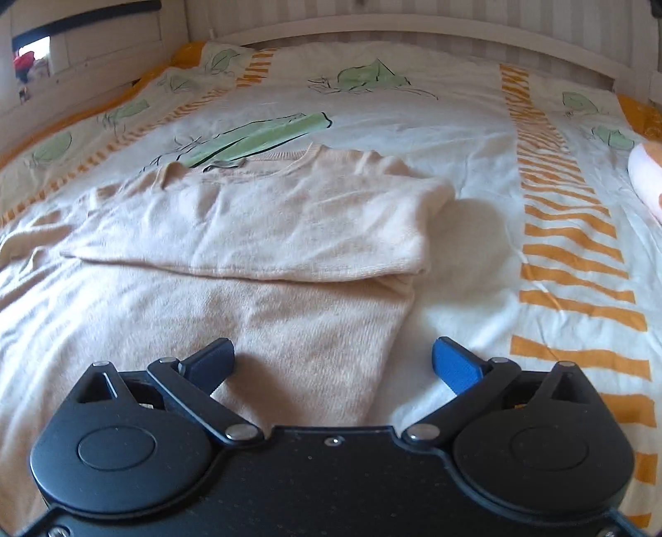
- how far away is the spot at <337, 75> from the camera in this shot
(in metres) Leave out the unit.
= 0.785
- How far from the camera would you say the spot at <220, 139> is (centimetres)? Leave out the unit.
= 46.4
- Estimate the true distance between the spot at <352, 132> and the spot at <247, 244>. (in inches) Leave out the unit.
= 9.9
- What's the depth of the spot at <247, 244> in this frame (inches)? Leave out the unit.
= 7.5
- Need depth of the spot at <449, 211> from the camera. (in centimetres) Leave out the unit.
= 22.0
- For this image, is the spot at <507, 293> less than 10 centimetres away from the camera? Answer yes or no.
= No.
